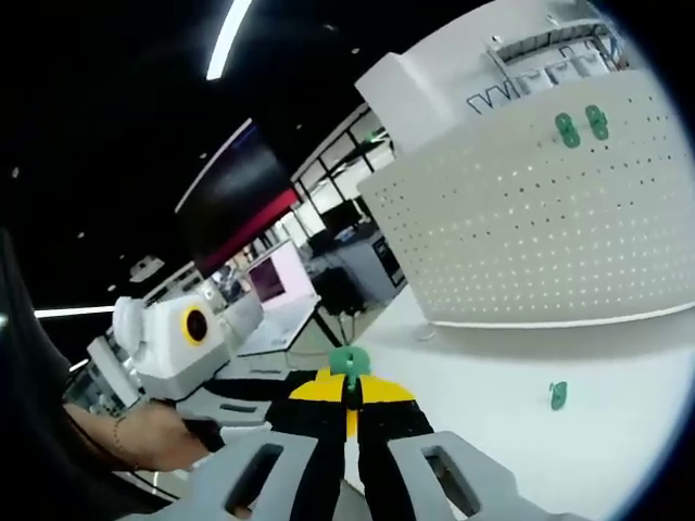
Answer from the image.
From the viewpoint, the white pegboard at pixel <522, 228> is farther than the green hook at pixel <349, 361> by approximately 5.7 inches.
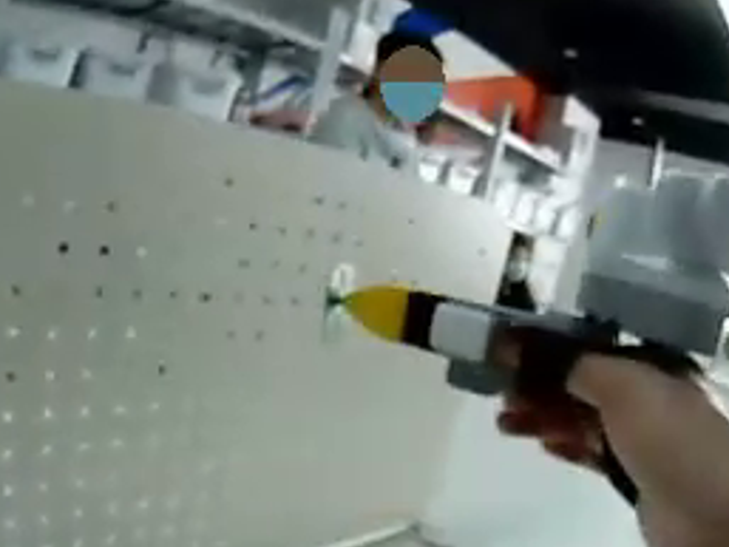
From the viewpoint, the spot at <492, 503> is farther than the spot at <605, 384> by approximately 21.6 inches.
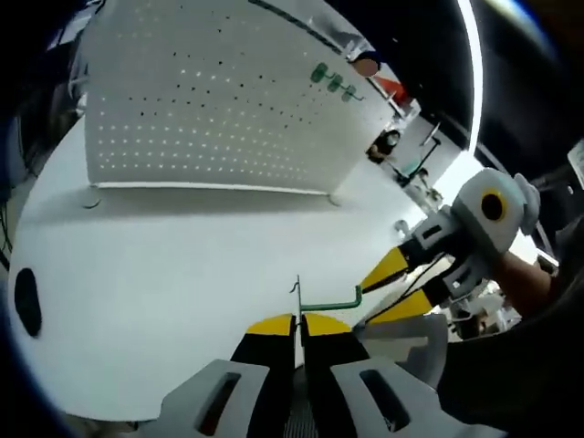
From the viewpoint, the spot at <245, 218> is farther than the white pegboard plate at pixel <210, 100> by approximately 5.6 inches.
